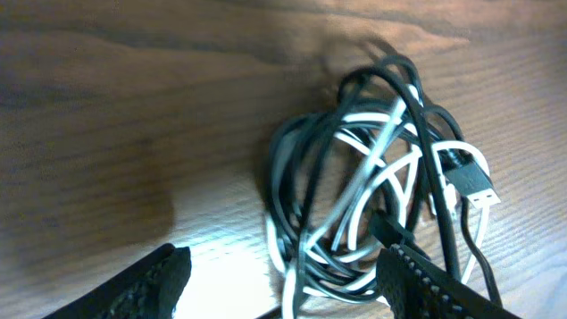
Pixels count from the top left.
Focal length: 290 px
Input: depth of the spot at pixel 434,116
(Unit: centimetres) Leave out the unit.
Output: 14.8
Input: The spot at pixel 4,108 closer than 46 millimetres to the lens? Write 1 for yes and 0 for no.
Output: 0
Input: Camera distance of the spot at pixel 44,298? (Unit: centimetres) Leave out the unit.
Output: 9.5
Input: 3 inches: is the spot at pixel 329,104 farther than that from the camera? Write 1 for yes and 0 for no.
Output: 1
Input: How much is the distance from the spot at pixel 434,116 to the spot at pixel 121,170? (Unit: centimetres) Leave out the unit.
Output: 14.4
